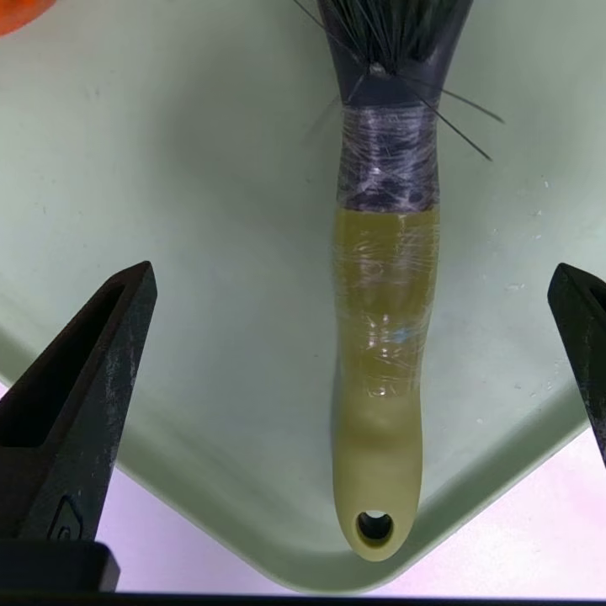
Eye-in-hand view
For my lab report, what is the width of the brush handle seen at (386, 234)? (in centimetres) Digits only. 2.4
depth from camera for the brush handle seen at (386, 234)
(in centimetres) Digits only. 13.6
